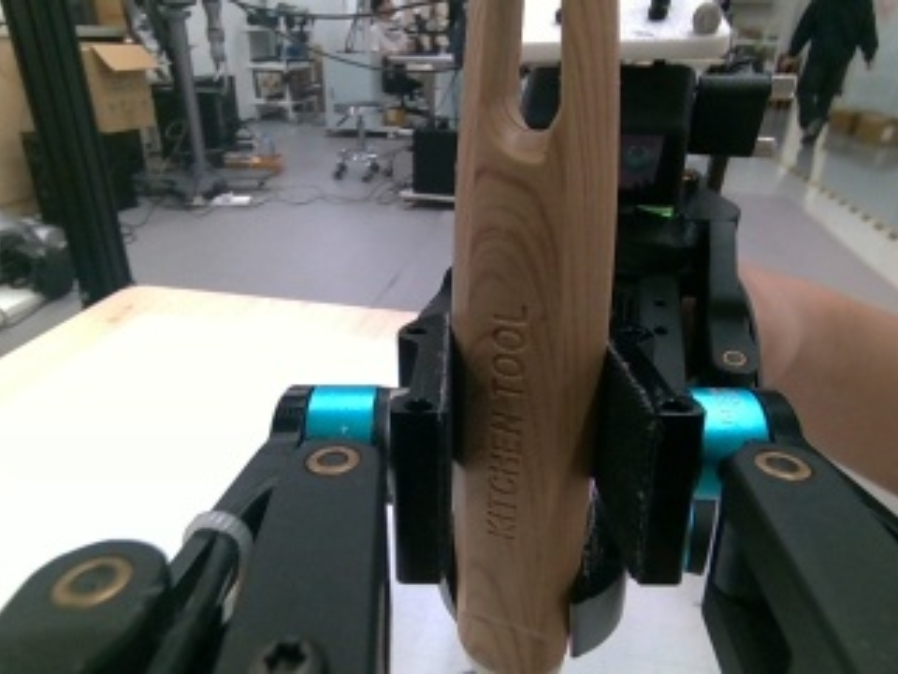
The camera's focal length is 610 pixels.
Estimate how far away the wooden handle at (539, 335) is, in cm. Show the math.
Real size ~ 2.3 cm
Edge pixels: (455, 332), (607, 339)
Size in pixels = sqrt((607 - 455)**2 + (339 - 332)**2) = 152 px
Distance from the camera = focal length * real size / size in pixels = 610 * 2.3 / 152 = 9.2 cm
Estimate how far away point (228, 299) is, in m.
0.638
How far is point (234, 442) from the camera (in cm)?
41.2
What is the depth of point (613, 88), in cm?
7.9
